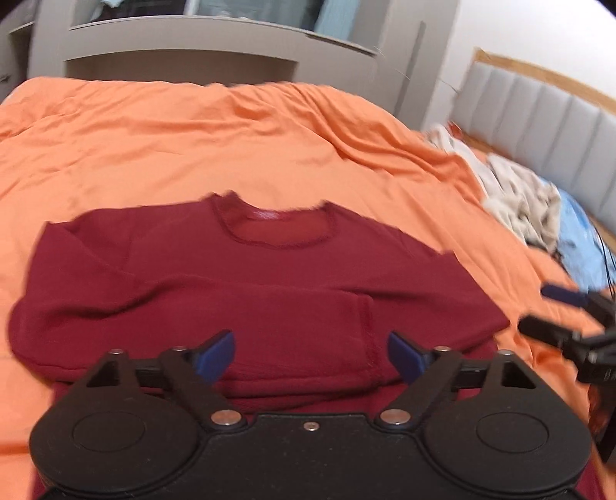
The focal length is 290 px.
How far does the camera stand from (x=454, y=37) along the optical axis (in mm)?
1381

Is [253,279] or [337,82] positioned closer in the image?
[253,279]

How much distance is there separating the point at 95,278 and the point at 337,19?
2283mm

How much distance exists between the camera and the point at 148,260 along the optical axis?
249 mm

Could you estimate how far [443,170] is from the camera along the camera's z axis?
2.428 ft

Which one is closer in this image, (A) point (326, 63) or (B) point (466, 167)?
(B) point (466, 167)

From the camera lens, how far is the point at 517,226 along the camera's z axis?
1.888 feet

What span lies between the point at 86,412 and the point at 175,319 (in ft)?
0.506

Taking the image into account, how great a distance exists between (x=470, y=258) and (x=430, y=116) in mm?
1838

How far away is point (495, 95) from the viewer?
3.371ft

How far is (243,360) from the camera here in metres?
0.189

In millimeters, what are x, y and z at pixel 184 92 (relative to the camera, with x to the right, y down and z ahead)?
(-363, -489, 648)

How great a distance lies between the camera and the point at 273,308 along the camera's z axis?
0.227 meters

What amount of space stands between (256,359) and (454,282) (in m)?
0.252

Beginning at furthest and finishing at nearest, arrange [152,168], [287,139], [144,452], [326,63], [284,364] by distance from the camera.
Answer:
[326,63]
[287,139]
[152,168]
[284,364]
[144,452]

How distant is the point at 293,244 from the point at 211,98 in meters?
0.568

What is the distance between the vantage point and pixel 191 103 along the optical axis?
24.24 inches

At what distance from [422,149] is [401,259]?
540 millimetres

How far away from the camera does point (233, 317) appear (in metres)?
0.212

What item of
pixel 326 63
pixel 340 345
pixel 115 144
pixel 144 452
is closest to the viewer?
pixel 144 452

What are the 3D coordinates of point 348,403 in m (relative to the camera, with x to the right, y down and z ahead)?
(0.025, 0.098, 0.185)

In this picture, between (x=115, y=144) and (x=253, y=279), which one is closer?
(x=253, y=279)

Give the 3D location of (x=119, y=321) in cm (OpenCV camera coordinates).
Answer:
(-15.0, 4.4, 18.4)
